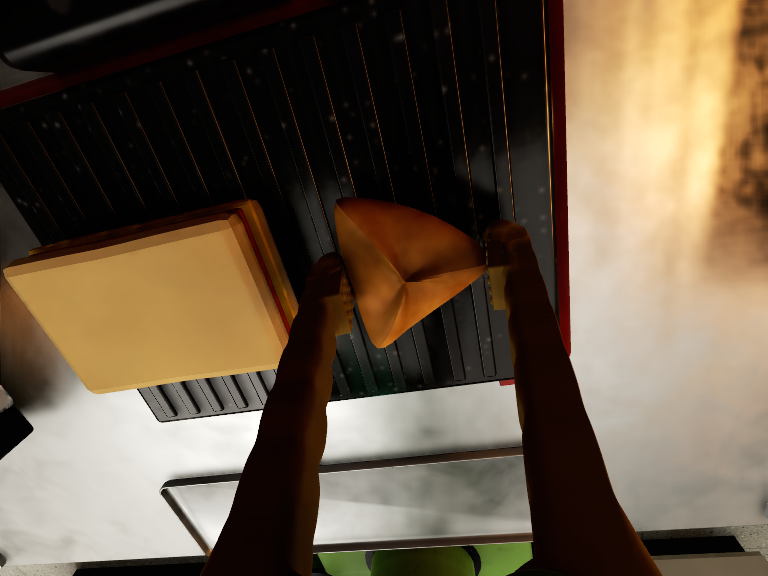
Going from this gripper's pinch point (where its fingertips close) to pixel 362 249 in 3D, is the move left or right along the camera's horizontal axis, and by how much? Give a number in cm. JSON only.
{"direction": "left", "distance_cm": 2.4}

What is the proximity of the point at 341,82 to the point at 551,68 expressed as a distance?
9.1cm

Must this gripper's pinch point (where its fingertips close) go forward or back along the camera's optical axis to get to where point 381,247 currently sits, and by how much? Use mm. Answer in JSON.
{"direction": "back", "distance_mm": 22}

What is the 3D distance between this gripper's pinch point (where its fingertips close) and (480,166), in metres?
0.05

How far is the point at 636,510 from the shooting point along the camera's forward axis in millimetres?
354

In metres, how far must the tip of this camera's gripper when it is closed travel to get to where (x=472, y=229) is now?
0.04

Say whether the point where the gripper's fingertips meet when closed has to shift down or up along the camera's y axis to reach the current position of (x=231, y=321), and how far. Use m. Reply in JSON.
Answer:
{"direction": "down", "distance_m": 0.026}

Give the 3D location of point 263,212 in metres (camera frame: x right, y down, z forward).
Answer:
(-0.059, -0.037, 0.187)

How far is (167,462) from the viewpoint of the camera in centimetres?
37.6

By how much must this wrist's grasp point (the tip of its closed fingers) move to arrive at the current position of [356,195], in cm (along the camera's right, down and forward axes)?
(-2.8, -3.4, 1.0)

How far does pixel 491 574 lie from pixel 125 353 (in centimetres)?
75.2

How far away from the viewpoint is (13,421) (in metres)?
0.33

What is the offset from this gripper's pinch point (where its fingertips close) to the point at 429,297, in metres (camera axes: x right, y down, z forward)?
(0.005, 0.015, -0.004)

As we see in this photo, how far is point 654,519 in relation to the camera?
1.172ft

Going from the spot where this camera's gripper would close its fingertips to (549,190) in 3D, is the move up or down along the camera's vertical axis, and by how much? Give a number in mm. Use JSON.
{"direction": "up", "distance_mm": 35}

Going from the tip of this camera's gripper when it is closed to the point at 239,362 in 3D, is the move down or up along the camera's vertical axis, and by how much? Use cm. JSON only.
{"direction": "down", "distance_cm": 4.7}

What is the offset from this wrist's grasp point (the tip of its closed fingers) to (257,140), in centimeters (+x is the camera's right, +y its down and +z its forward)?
(-7.3, -5.7, 0.2)

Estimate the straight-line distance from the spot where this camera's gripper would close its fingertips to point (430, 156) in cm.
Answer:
5.0

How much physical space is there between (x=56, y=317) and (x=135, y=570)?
292.3cm

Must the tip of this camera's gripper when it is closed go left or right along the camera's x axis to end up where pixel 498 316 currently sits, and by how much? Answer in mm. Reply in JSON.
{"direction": "right", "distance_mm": 48}
